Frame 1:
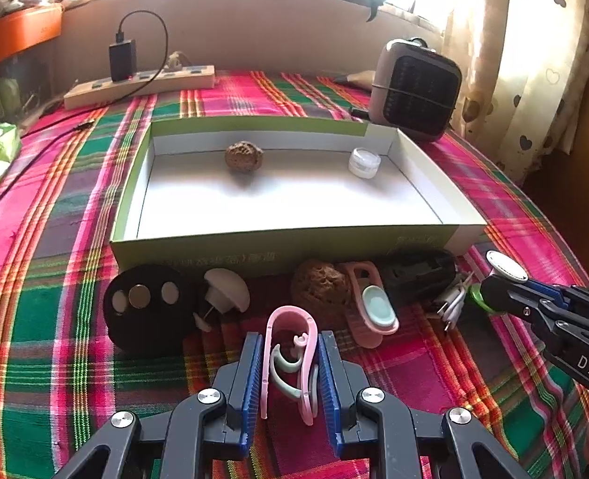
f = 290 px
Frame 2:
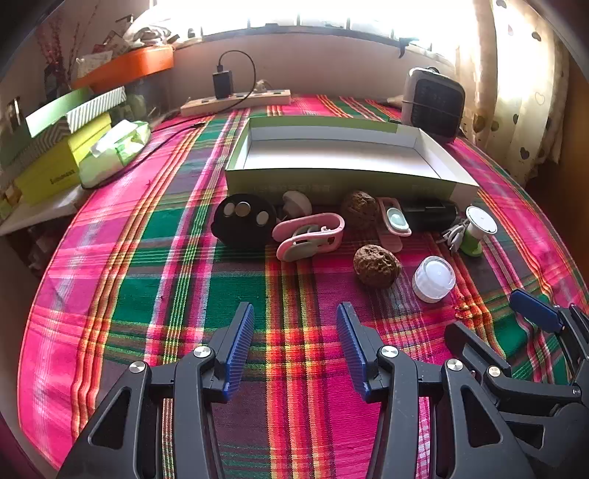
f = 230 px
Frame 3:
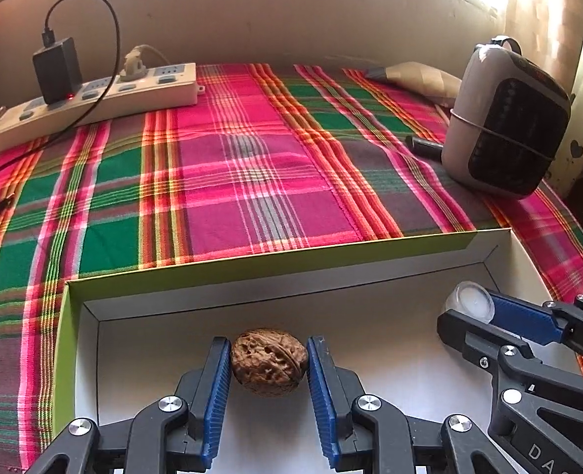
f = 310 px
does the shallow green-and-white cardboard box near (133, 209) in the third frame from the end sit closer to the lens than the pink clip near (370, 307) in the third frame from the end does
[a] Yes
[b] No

b

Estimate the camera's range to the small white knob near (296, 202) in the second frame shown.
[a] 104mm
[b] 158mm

b

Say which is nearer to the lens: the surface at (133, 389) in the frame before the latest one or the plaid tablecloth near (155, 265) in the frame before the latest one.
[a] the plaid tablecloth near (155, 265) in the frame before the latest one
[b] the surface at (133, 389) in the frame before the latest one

b

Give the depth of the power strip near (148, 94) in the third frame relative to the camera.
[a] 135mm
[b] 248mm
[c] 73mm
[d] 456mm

b

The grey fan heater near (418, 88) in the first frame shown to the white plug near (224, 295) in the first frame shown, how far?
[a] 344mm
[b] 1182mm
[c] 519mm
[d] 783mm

a

